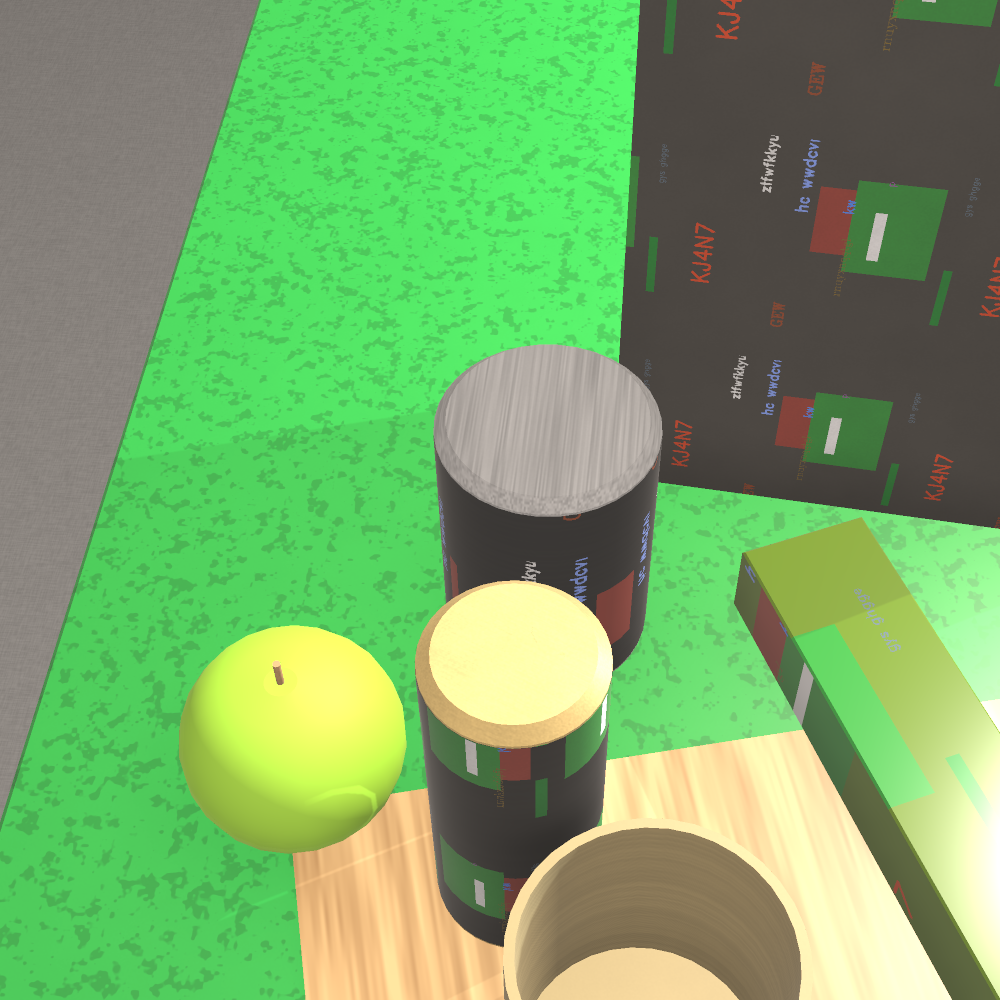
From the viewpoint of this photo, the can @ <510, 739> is 40.2 centimeters away.
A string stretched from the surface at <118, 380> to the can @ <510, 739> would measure 136.1 centimeters.
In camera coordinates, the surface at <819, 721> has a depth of 53.5 centimeters.
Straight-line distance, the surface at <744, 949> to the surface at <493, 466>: 16.4 centimeters.
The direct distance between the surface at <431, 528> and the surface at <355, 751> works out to 14.6 centimeters.
